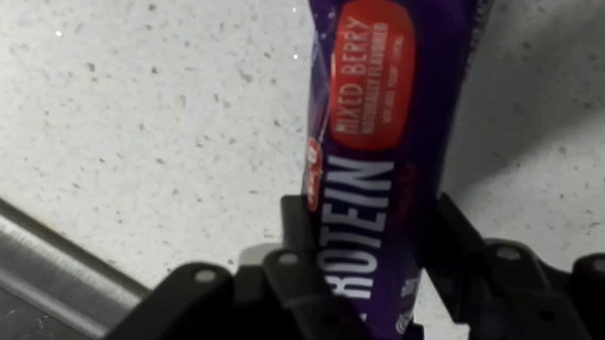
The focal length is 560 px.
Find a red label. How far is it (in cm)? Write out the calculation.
Position in the image: (372, 60)
Opposite edges: (331, 72), (413, 76)
Span in pixels = sqrt((413 - 331)^2 + (76 - 72)^2) = 82 px
Actual span ≈ 1.8 cm
Depth = focal length * actual span / span in pixels = 560 * 1.8 / 82 = 12.3 cm
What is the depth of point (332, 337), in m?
0.09
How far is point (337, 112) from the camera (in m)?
0.13
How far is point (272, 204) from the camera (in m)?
0.22
